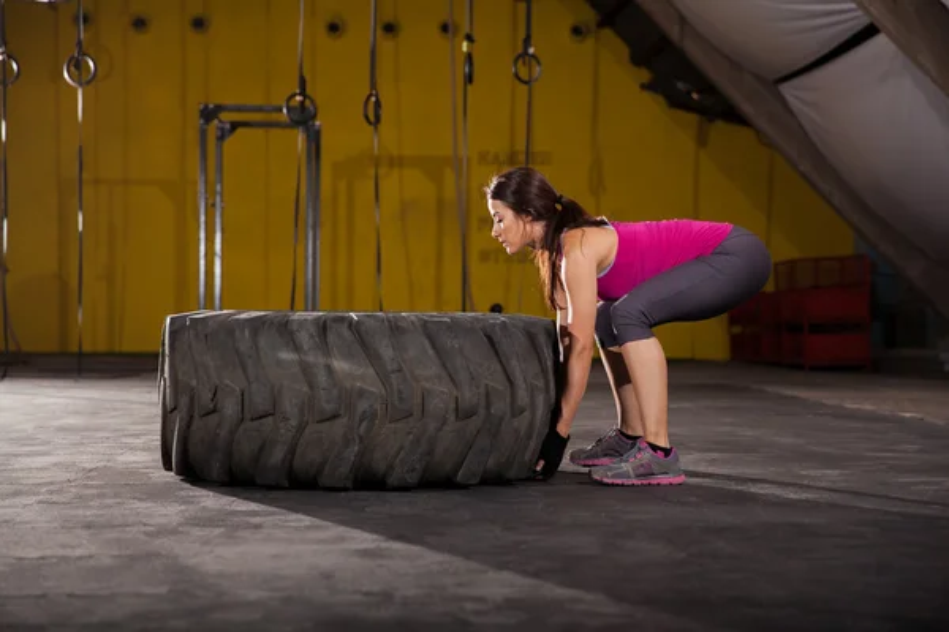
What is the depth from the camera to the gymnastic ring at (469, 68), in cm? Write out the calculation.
Edges: (469, 52), (469, 85)
Physical size parallel to the image plane ≈ 15.6 cm
Size in the image = 85 − 52 = 33 px
Focal length ≈ 1160 px
Depth = focal length × physical size ÷ size in the image = 1160 × 15.6 ÷ 33 = 548.4 cm
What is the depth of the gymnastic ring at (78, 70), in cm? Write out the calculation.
Edges: (76, 52), (76, 88)
Physical size parallel to the image plane ≈ 16.9 cm
Size in the image = 88 − 52 = 36 px
Depth = focal length × physical size ÷ size in the image = 1160 × 16.9 ÷ 36 = 544.6 cm
